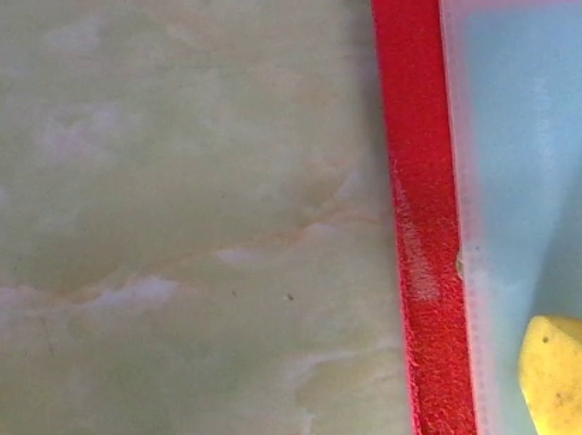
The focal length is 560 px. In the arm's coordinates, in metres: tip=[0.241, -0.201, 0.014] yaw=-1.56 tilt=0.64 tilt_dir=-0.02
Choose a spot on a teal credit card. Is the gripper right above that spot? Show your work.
Teal credit card: at (567, 64)
Going straight down, the gripper lands at: (242, 307)
Offset right in the image ≈ 0.059 m
Offset up in the image ≈ 0.043 m
Image right, in the arm's axes = (cos(yaw), sin(yaw)) = (cos(-1.56), sin(-1.56)) = (0.011, -1.000)
Image up, in the arm's axes = (-sin(yaw), cos(yaw)) = (1.000, 0.011)
Move = offset right * image right + offset up * image up = 0.059 * (0.011, -1.000) + 0.043 * (1.000, 0.011) = (0.044, -0.059) m
Target = tip + move = (0.241, -0.201) + (0.044, -0.059) = (0.285, -0.260) m
Length of the move = sqrt(0.044^2 + (-0.059)^2) = 0.074 m
Lined up (within 0.02 m)? 0.074 >= 0.02, so no
